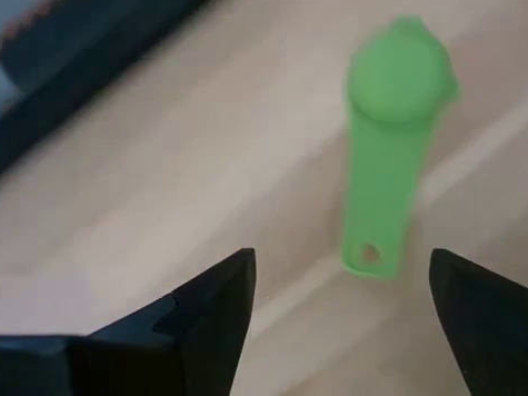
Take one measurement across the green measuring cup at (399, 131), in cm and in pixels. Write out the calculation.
Real size ≈ 14.0 cm
Endpoints: (396, 275), (403, 17)
Apparent size = sqrt((403 - 396)^2 + (275 - 17)^2) = 258 px
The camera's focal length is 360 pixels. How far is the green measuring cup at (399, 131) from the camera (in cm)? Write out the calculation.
Distance from the camera = focal length * real size / apparent size = 360 * 14.0 / 258 = 19.5 cm
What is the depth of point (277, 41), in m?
0.20
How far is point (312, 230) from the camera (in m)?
0.20
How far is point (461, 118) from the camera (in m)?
0.19
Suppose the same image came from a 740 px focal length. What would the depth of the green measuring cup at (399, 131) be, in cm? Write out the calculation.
Distance from the camera = focal length * real size / apparent size = 740 * 14.0 / 258 = 40.2 cm
